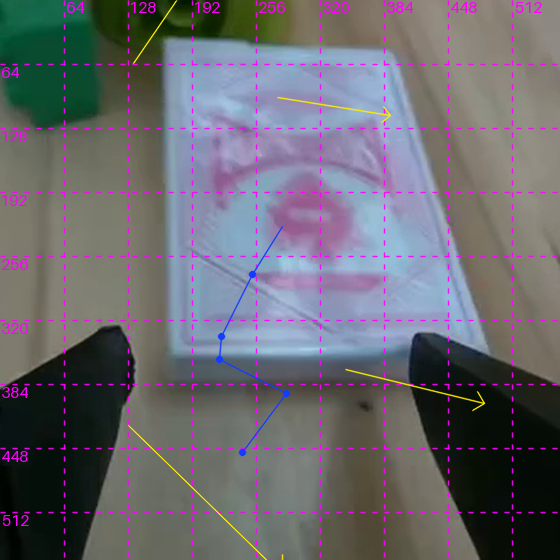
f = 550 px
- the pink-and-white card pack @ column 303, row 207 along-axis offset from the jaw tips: 26 millimeters.
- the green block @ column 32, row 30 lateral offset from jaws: 54 millimeters to the left.
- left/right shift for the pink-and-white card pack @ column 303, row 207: 9 millimeters to the right.
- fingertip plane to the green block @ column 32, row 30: 42 millimeters.
